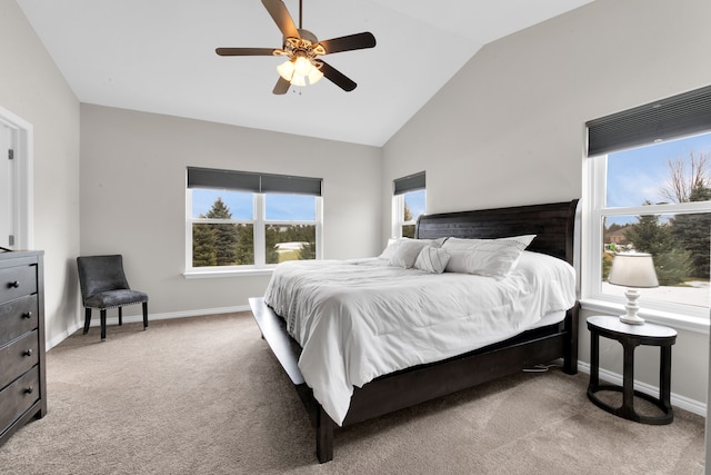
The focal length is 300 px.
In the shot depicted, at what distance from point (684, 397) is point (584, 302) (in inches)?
31.1

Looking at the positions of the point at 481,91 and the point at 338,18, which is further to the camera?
the point at 481,91

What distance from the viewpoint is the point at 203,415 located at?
192 centimetres

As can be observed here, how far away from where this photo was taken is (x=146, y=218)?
389 cm

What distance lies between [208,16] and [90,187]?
256 centimetres

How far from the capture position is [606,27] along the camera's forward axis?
7.77ft

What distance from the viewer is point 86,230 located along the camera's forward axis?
3.63m

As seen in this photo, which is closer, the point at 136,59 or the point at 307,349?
the point at 307,349

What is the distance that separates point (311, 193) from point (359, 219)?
95 centimetres

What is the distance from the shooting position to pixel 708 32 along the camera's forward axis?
1899mm

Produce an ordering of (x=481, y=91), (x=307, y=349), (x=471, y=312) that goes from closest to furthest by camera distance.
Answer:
(x=307, y=349) < (x=471, y=312) < (x=481, y=91)

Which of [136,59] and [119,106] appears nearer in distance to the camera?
[136,59]

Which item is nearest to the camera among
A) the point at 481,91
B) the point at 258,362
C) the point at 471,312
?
the point at 471,312

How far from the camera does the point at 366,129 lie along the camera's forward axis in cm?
473

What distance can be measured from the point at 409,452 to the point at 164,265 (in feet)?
12.4

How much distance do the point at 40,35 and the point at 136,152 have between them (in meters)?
1.34

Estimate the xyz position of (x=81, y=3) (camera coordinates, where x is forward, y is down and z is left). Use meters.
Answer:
(2.48, -1.95, 2.29)

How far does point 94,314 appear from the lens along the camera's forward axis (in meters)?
3.70

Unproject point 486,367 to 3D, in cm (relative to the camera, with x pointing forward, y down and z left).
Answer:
(207, 90, -91)

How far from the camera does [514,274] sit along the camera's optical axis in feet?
7.59

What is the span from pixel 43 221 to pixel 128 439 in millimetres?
2450

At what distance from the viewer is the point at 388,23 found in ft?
9.54

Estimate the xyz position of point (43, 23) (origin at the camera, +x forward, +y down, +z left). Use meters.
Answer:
(2.64, -1.90, 2.77)
